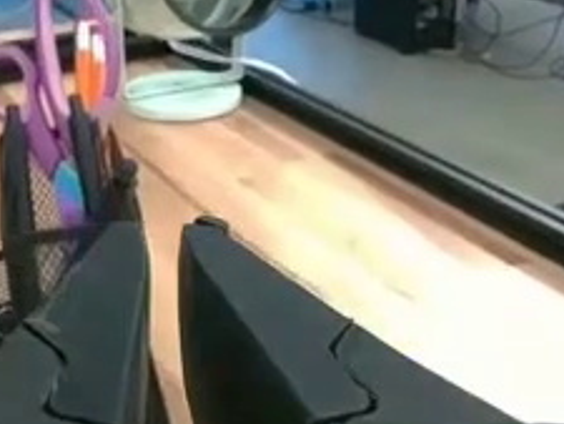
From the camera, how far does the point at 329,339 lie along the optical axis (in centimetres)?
7.7

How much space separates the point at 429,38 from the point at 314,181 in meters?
3.147

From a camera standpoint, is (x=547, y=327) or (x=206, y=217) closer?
(x=547, y=327)

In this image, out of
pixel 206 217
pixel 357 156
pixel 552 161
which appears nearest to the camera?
pixel 206 217

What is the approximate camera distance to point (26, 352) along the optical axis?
0.226ft

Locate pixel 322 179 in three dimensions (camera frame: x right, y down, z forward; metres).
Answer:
(0.024, -0.023, 0.564)

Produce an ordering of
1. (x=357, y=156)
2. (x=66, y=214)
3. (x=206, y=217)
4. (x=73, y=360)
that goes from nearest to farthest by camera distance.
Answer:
(x=73, y=360)
(x=66, y=214)
(x=206, y=217)
(x=357, y=156)

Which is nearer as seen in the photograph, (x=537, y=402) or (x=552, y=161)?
(x=537, y=402)

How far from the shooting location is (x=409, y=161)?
0.566m

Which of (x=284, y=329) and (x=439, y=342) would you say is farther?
(x=439, y=342)

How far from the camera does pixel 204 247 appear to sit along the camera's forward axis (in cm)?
10.0

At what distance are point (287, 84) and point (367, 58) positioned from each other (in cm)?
297.1

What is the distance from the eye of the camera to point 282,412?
7.4 cm

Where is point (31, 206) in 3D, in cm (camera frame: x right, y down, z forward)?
(-10.7, -0.1, 33.9)

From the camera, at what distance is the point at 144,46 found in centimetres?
77.7

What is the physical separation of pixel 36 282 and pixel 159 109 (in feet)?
1.233

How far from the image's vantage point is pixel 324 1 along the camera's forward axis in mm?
4155

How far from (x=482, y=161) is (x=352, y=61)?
102.3cm

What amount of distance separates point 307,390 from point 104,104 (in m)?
0.310

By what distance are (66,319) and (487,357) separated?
13.83 inches

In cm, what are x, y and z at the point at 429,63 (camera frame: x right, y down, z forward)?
(59.7, -62.2, 356.5)

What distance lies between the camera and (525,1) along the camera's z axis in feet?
13.662

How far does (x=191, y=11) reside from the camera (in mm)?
613
